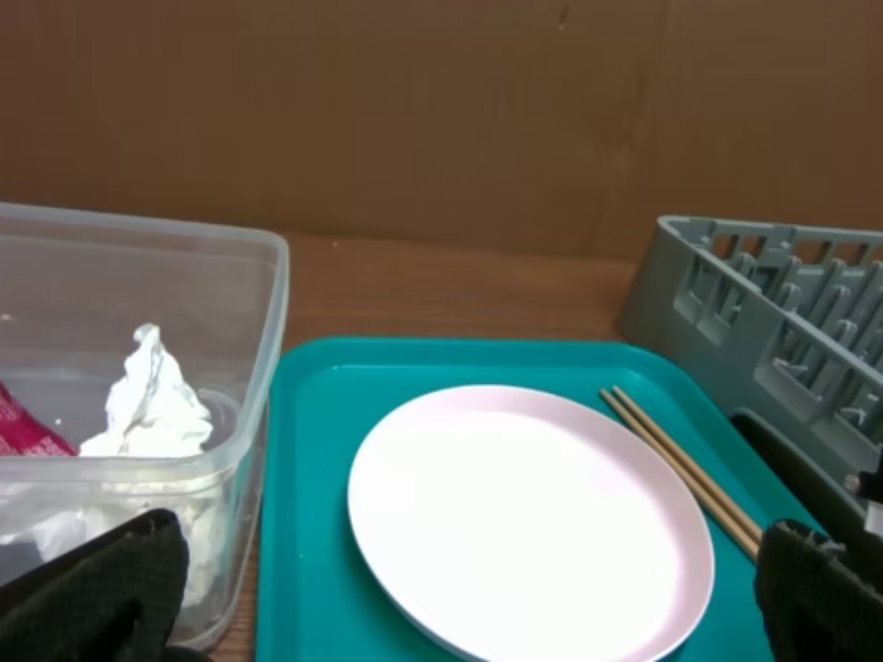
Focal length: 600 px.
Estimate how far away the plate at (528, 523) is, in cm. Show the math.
Real span ≈ 17.9 cm
Edges: (352, 524), (705, 524)
Span in pixels = 705 − 352 = 353 px
Distance = focal length × real span ÷ span in pixels = 600 × 17.9 ÷ 353 = 30.4 cm
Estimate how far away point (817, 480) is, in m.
0.35
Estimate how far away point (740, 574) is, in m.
0.31
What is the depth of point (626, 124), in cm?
59.7
